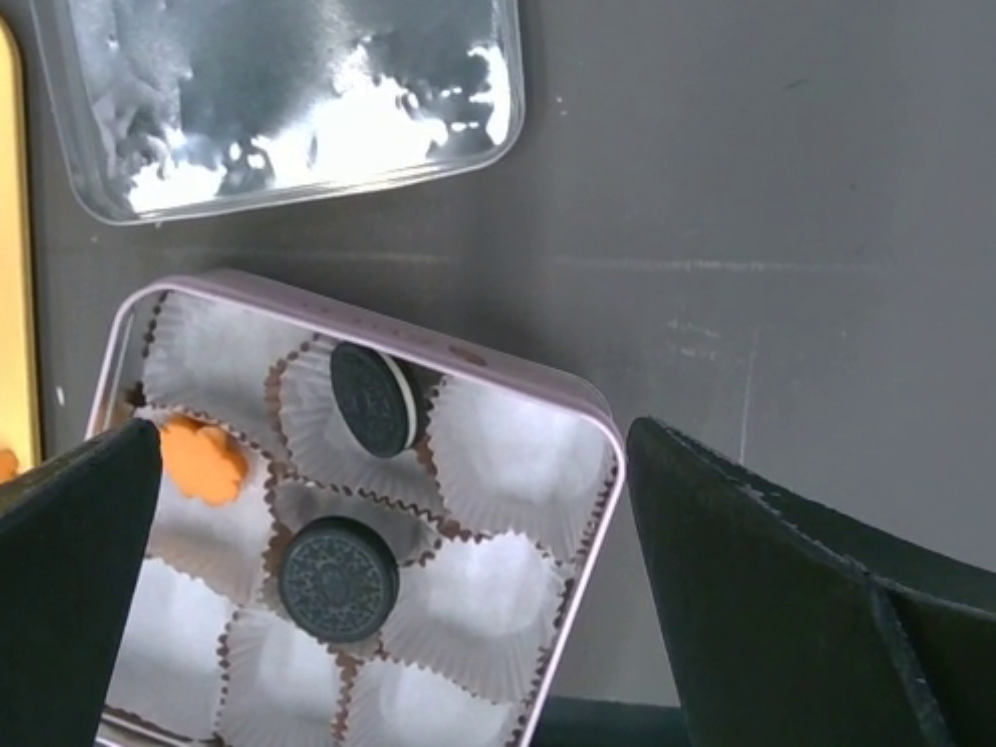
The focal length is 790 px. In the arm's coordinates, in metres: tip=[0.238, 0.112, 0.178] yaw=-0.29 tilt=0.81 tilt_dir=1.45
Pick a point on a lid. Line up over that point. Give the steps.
Lid: pixel (294, 21)
Spot straight below the gripper: (458, 361)
Offset right in the picture ≈ -0.069 m
Offset up in the picture ≈ 0.127 m
Picture right, in the arm's axes = (cos(yaw), sin(yaw)) = (cos(-0.29), sin(-0.29)) = (0.958, -0.286)
Picture up, in the arm's axes = (-sin(yaw), cos(yaw)) = (0.286, 0.958)
Move = offset right · picture right + offset up · picture up = -0.069 · (0.958, -0.286) + 0.127 · (0.286, 0.958) = (-0.030, 0.141) m
New position = tip + move = (0.238, 0.112) + (-0.030, 0.141) = (0.208, 0.253) m
Distance to move = √((-0.030)² + 0.141²) = 0.144 m
Lined up already (within 0.02 m)? 0.144 ≥ 0.02, so no
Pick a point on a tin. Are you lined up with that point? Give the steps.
Tin: pixel (412, 352)
Spot straight below the gripper: (458, 361)
Offset right in the picture ≈ -0.014 m
Offset up in the picture ≈ 0.003 m
Picture right, in the arm's axes = (cos(yaw), sin(yaw)) = (cos(-0.29), sin(-0.29)) = (0.958, -0.286)
Picture up, in the arm's axes = (-sin(yaw), cos(yaw)) = (0.286, 0.958)
Move = offset right · picture right + offset up · picture up = -0.014 · (0.958, -0.286) + 0.003 · (0.286, 0.958) = (-0.013, 0.007) m
New position = tip + move = (0.238, 0.112) + (-0.013, 0.007) = (0.225, 0.119) m
Distance to move = √((-0.013)² + 0.007²) = 0.015 m
Lined up (within 0.02 m)? 0.015 < 0.02, so yes
